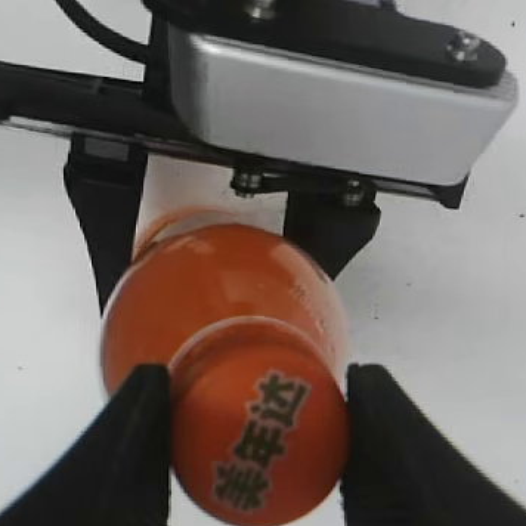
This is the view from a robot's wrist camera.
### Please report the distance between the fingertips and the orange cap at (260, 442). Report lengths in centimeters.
1.1 centimetres

